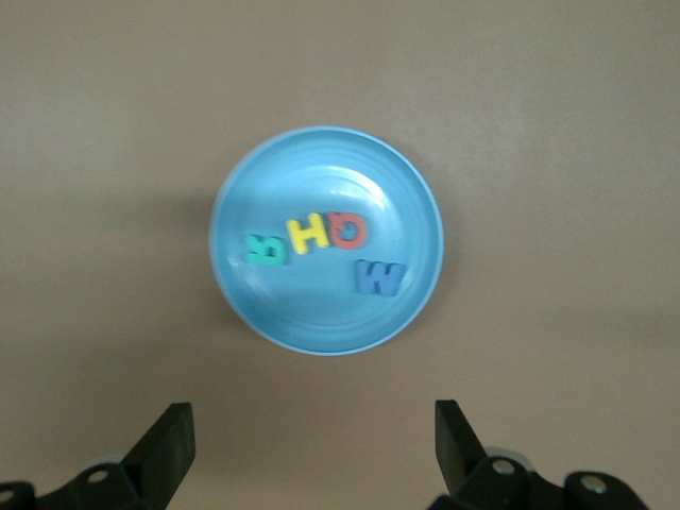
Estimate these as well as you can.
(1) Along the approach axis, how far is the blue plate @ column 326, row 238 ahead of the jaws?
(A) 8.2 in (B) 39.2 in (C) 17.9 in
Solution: A
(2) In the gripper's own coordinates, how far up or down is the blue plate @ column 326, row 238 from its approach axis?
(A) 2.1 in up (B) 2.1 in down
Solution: A
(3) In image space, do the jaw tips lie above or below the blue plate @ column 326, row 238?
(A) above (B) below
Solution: B
